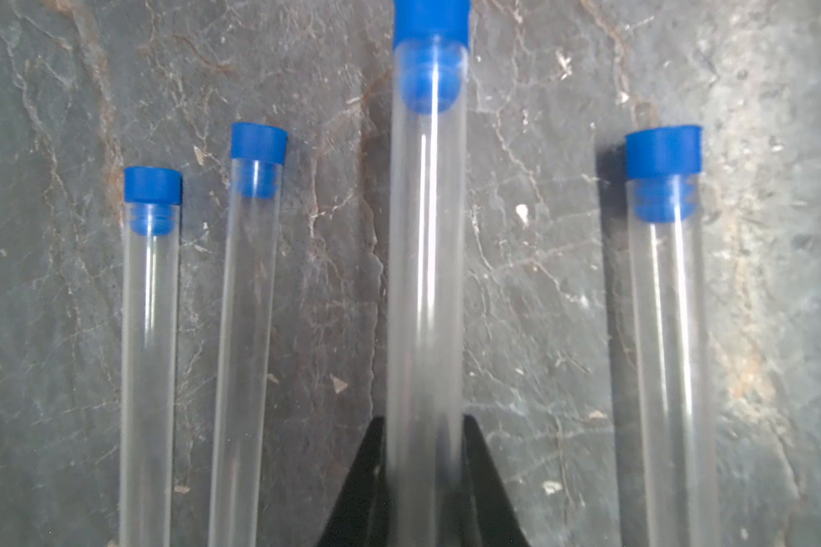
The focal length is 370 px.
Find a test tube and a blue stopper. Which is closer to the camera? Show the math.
Test tube: at (257, 146), depth: about 11.1 cm
Blue stopper: at (666, 148), depth: about 8.6 cm
Depths: 8.6 < 11.1
Closer to the camera: blue stopper
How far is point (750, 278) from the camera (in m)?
0.092
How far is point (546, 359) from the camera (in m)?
0.103
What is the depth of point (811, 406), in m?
0.089
